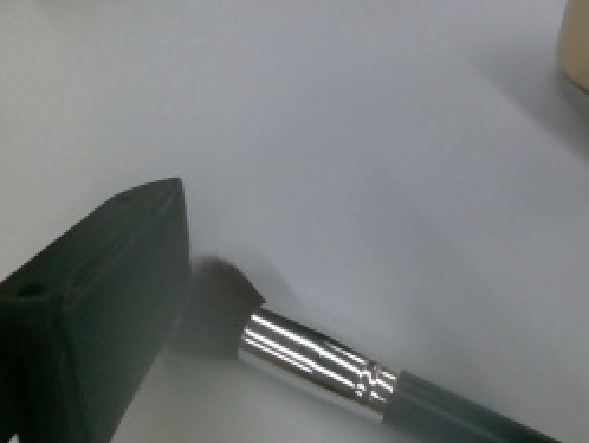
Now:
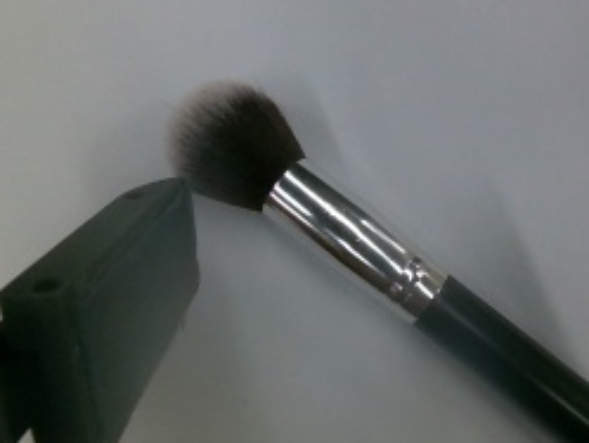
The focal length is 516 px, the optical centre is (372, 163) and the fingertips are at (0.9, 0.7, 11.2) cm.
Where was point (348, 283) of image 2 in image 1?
[320, 400]
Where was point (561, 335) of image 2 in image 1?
[510, 403]
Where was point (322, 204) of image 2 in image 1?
[287, 334]
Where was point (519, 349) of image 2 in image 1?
[475, 417]
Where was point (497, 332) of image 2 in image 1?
[457, 409]
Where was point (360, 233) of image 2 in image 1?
[322, 351]
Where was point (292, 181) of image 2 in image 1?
[258, 321]
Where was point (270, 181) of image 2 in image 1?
[241, 325]
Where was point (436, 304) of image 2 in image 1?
[397, 396]
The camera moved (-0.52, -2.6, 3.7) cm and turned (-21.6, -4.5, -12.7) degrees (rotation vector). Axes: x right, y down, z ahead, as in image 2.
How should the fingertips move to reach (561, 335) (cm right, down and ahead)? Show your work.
In image 1: (510, 403)
Lens distortion: small
With the camera's turn undone = (510, 403) rotated by (21.6, 4.5, 12.7) degrees = (506, 223)
Disparity in y = 223 - 335 = -112 px
Pixels from centre = 223 - 163 = 60 px
Depth = (focal length × move down - pixels from centre × move ahead) / disparity = (516 × (-2.6) - 60 × 3.7) / (-112) = (-1341.6 - 222) / (-112) = -1563.6 / (-112) = 14.0 cm
Right of the camera = (x - centre x) × depth / focal length = (561 - 372) × 14.0 / 516 = 5.1 cm
Down from the camera = (y - centre y) × depth / focal length = (335 - 163) × 14.0 / 516 = 4.7 cm
From the fingertips = (right, down, depth) - fingertips = (5.1, 4.7, 14.0) - (0.9, 0.7, 11.2) = (4.2, 4.0, 2.8) cm
Is that point where the fingertips would close? no
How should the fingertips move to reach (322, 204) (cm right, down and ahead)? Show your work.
In image 1: (287, 334)
Lens distortion: small
With the camera's turn undone = (287, 334) rotated by (21.6, 4.5, 12.7) degrees = (319, 117)
Disparity in y = 117 - 204 = -87 px
Pixels from centre = 117 - 163 = -46 px
Depth = (focal length × move down - pixels from centre × move ahead) / disparity = (516 × (-2.6) - (-46) × 3.7) / (-87) = (-1341.6 - (-170.2)) / (-87) = -1171.4 / (-87) = 13.5 cm
Right of the camera = (x - centre x) × depth / focal length = (322 - 372) × 13.5 / 516 = -1.3 cm
Down from the camera = (y - centre y) × depth / focal length = (204 - 163) × 13.5 / 516 = 1.1 cm
From the fingertips = (right, down, depth) - fingertips = (-1.3, 1.1, 13.5) - (0.9, 0.7, 11.2) = (-2.2, 0.4, 2.3) cm
Is that point where the fingertips would close? no
